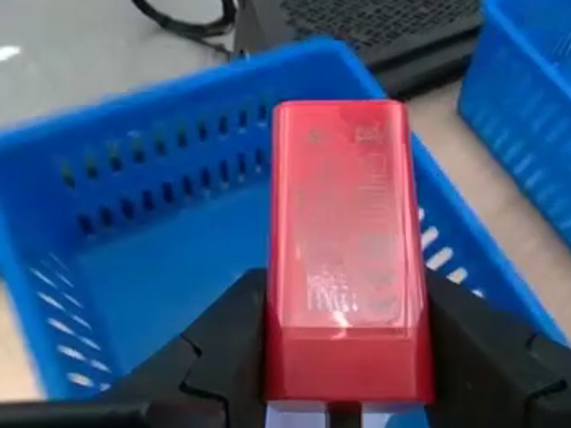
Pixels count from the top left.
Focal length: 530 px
range to the spot at x=473, y=285 - 0.148 m
sensor-to-spot at x=112, y=252 distance - 0.174 m
camera-to-spot at x=94, y=191 distance - 0.156 m
farther of the spot at x=13, y=107 and the spot at x=65, y=173 - the spot at x=13, y=107
measured distance the spot at x=131, y=204 to the spot at x=13, y=107 - 1.165 m
nearer of the spot at x=46, y=54 and the spot at x=131, y=204 - the spot at x=131, y=204
